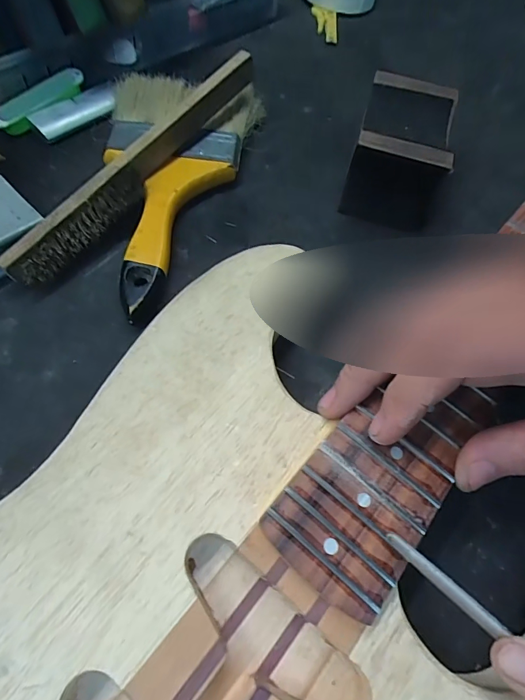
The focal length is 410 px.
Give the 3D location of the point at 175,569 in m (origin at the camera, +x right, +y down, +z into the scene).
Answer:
(-0.035, 0.088, 0.166)

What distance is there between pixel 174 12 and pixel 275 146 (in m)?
0.156

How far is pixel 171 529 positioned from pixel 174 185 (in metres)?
0.226

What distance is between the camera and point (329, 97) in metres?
0.385

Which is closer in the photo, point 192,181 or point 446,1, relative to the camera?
point 192,181

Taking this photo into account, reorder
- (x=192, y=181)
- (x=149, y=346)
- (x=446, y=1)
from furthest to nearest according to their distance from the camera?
(x=446, y=1), (x=192, y=181), (x=149, y=346)

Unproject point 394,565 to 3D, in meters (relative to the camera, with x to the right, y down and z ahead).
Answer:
(0.054, 0.087, 0.168)

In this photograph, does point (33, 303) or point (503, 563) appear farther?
point (33, 303)

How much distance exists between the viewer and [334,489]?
0.179 m

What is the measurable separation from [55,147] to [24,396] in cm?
21.0

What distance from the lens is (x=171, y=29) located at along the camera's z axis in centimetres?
37.0

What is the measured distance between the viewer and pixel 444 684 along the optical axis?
15.6 centimetres

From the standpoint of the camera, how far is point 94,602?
0.520 feet

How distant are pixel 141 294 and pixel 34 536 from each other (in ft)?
0.452

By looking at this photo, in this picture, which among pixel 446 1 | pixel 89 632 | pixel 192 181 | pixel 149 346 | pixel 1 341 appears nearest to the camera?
pixel 89 632

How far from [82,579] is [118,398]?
2.95 inches

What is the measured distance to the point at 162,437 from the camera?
0.190 meters

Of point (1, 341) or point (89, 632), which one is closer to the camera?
point (89, 632)

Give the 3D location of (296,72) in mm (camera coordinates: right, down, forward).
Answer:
(33, -271, 404)

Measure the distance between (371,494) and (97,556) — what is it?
0.116 metres

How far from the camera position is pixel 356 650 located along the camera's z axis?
6.24 inches

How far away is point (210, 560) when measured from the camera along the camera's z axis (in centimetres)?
18.6

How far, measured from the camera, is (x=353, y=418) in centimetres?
19.7
